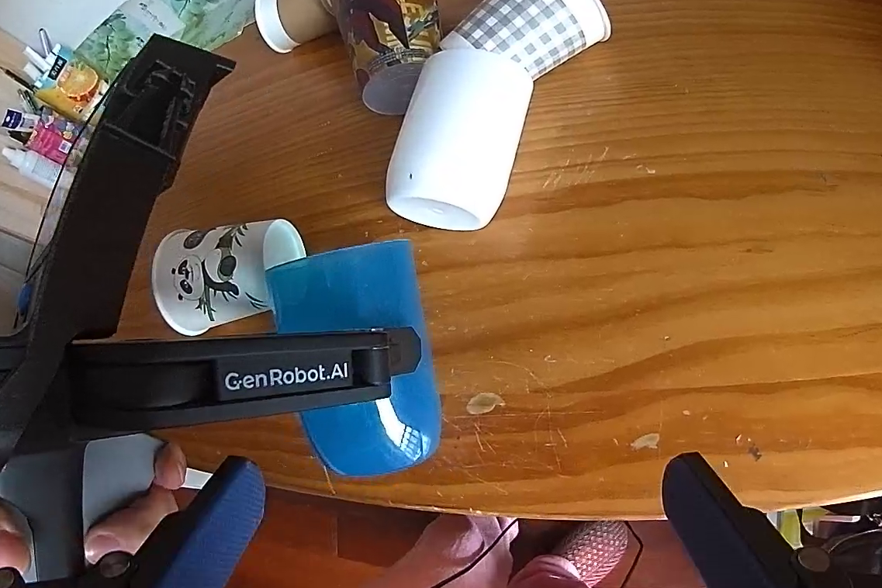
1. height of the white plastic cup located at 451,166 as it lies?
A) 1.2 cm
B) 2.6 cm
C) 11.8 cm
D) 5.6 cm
D
